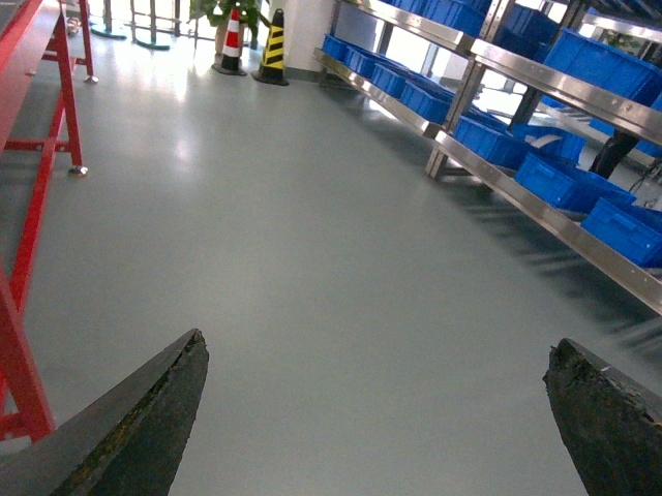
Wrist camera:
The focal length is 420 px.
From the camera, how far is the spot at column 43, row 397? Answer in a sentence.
From the viewpoint of this photo, the spot at column 43, row 397 is 2.7 ft away.

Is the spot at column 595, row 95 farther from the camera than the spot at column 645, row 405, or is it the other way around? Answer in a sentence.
Of the spot at column 595, row 95 and the spot at column 645, row 405, the camera is farther from the spot at column 595, row 95.

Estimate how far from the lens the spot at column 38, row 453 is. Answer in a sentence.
Seen from the camera, the spot at column 38, row 453 lies at a depth of 0.2 ft.

